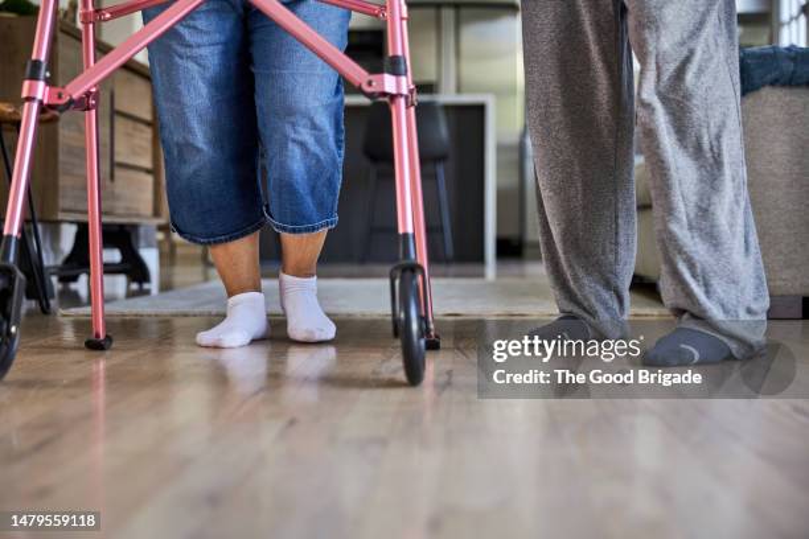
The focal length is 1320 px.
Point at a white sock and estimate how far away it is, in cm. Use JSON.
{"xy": [238, 323], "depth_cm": 247.0}
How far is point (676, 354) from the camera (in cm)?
209.7
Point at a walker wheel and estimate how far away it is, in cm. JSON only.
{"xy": [411, 328], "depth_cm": 189.9}
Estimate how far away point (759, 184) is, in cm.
291.1
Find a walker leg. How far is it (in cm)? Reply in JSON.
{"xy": [418, 204], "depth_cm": 226.4}
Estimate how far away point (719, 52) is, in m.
2.061
